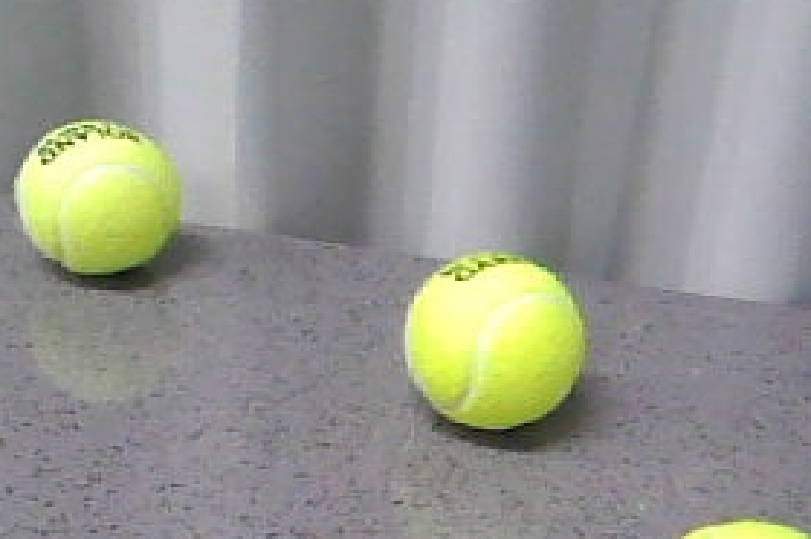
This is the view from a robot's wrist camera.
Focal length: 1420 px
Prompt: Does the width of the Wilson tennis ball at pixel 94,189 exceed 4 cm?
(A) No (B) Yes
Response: (B)

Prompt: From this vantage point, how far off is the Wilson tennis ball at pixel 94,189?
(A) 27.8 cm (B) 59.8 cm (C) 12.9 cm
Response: (B)

